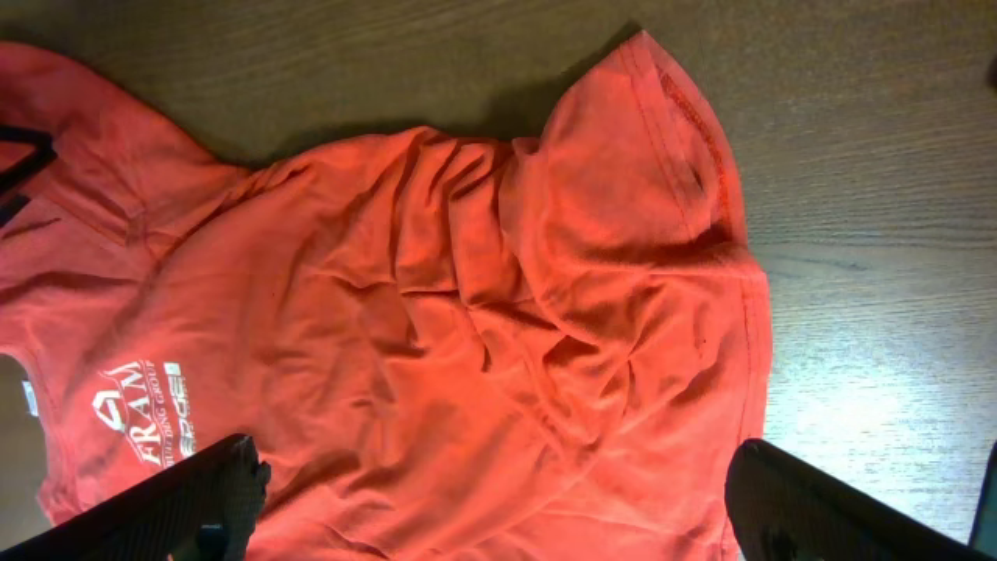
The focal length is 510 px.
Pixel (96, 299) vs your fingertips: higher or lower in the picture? Higher
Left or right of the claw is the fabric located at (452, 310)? Left
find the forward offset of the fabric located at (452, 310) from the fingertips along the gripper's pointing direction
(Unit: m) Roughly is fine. 0.21m
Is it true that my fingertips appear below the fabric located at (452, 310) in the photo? Yes
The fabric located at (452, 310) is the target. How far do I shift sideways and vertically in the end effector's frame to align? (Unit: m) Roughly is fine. Left 0.03m, down 0.08m
